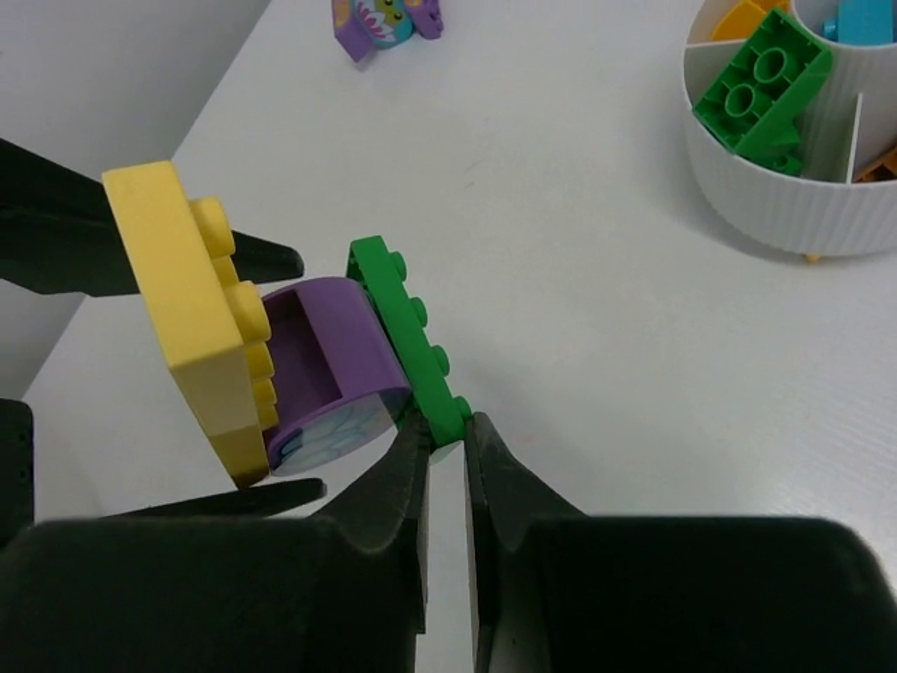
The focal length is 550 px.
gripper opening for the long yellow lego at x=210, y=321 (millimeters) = 18
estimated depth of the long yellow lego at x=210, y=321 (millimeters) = 89
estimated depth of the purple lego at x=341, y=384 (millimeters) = 129
